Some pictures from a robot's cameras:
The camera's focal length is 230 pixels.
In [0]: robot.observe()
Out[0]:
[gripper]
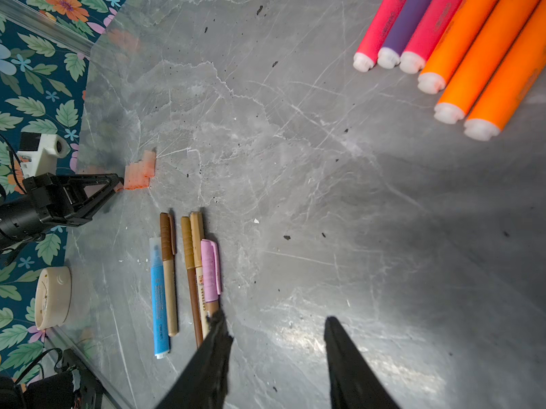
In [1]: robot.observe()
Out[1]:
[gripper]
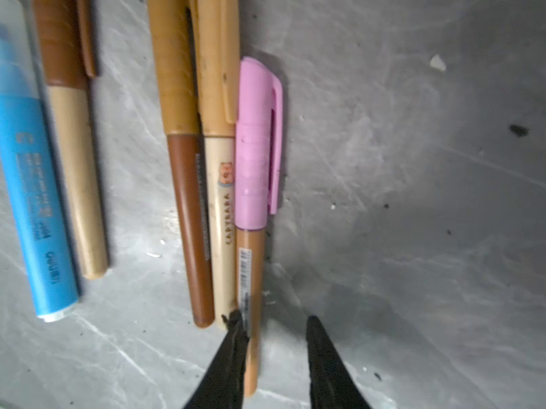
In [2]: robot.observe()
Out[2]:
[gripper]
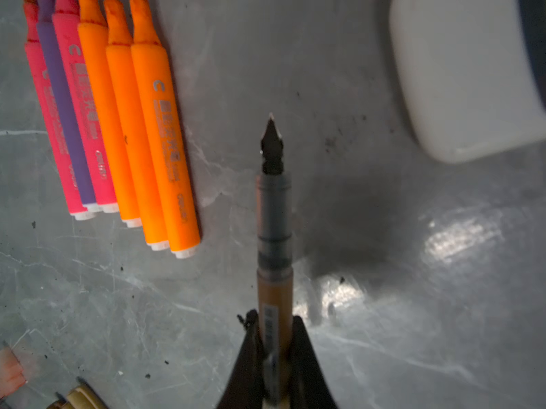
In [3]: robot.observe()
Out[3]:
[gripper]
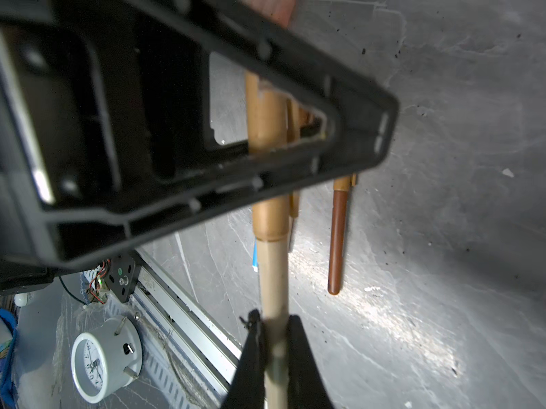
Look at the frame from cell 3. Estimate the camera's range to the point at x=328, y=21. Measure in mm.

199 millimetres

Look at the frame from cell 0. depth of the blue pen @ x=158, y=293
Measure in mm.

282 millimetres

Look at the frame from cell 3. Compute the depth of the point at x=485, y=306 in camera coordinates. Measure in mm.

151 millimetres

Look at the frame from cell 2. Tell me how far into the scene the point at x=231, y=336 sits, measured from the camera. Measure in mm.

146 millimetres

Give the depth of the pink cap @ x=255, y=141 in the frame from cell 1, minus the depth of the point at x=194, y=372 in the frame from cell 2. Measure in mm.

-84 millimetres

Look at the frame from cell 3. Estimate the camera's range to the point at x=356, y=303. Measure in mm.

188 millimetres

